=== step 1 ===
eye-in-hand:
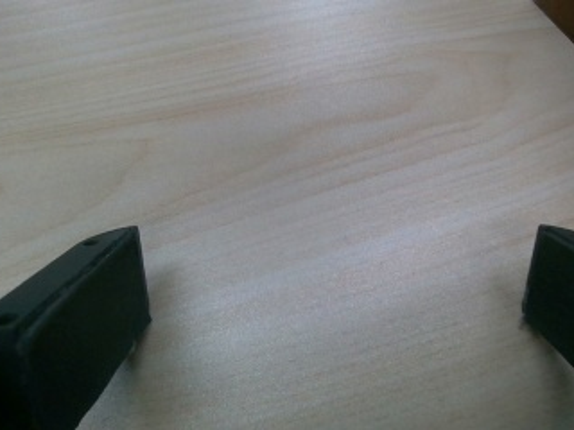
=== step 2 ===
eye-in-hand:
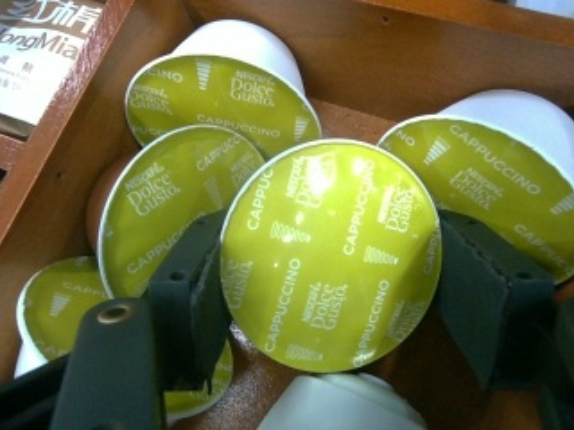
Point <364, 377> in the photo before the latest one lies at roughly 3.6 inches from the camera.
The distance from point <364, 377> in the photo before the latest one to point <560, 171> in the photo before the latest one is 3.4 inches.
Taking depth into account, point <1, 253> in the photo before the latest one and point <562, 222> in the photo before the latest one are 6.2 inches apart.
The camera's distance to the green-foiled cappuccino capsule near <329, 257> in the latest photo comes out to 3.0 inches.
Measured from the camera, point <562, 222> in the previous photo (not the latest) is 4.3 inches away.
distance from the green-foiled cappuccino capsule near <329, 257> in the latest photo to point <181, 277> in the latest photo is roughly 1.1 inches
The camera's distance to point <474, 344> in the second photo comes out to 2.7 inches.
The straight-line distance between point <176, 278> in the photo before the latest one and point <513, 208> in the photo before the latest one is 3.8 inches.
